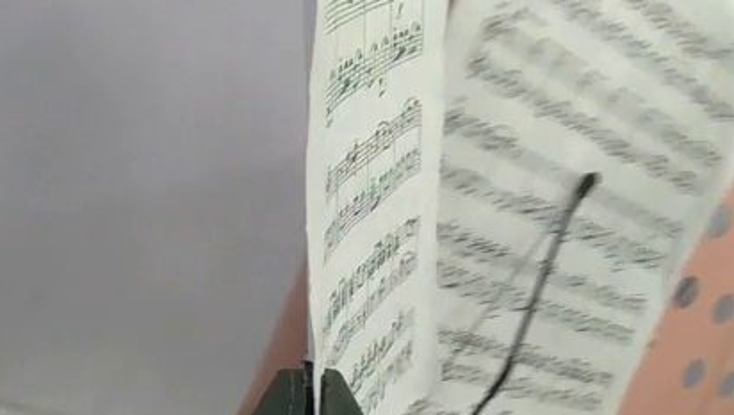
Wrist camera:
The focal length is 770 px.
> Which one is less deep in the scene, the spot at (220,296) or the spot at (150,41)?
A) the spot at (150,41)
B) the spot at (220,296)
A
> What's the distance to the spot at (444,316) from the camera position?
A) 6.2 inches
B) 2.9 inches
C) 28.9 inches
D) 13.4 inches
D
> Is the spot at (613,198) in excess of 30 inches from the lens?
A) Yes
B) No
B
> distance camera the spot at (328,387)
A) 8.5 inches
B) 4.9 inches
B
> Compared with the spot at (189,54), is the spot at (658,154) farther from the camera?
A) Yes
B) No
B
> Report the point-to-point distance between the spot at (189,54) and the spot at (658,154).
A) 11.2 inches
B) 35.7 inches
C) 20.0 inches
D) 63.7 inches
C
